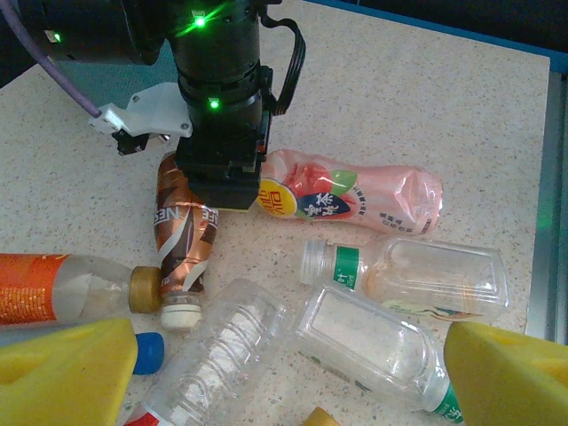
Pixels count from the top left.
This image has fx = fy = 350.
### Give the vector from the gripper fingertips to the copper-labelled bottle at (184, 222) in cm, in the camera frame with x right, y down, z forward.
[-8.8, -2.6, 20.8]

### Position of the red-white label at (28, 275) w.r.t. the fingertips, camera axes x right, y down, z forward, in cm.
[-20.1, 1.5, 17.5]

